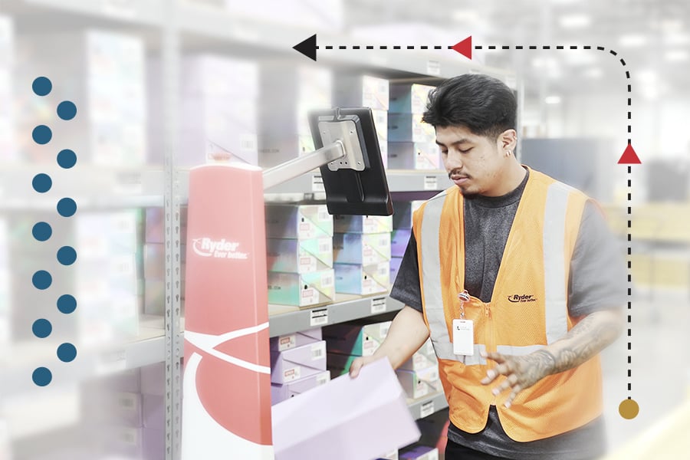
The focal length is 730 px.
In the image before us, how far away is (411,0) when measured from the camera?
5.11 m

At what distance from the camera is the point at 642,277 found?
8266 millimetres

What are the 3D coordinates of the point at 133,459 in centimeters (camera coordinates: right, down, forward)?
(-55, 60, 190)

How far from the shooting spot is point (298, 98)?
2.28m

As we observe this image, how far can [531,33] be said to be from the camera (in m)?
9.37

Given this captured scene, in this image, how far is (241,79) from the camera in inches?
79.0

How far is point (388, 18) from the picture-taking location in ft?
12.1

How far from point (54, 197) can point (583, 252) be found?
1203 mm

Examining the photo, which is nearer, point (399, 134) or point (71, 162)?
point (71, 162)

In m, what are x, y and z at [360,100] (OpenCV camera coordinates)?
(0.05, -0.45, 2.54)

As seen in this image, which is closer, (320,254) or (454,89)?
(454,89)

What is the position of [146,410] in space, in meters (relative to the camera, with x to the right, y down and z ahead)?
(-0.52, 0.47, 1.92)

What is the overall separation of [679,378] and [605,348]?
15.2 feet

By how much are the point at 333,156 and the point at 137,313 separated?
2.05ft

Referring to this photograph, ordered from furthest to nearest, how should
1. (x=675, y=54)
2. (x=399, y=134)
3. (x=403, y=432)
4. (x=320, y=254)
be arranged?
(x=675, y=54) > (x=399, y=134) > (x=320, y=254) > (x=403, y=432)

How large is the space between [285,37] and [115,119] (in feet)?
2.10

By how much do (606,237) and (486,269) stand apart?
297mm

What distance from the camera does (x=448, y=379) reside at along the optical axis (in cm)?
192

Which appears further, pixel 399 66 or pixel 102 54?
pixel 399 66

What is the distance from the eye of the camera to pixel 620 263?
174cm

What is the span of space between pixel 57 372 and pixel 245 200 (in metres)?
0.65

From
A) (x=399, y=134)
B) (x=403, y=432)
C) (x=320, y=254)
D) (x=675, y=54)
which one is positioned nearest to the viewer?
(x=403, y=432)

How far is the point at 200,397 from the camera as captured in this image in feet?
4.33
